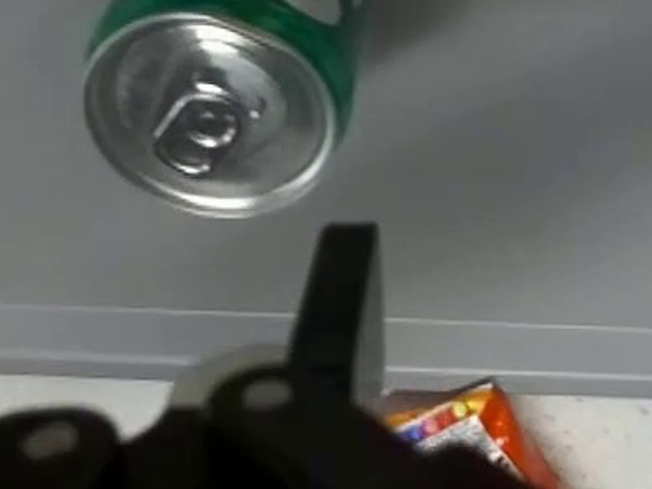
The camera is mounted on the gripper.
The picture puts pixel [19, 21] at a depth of 38.1 cm.
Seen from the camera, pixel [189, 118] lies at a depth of 26.5 cm.
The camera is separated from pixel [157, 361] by 45.6 cm.
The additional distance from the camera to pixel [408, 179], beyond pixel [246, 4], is 15.3 cm.
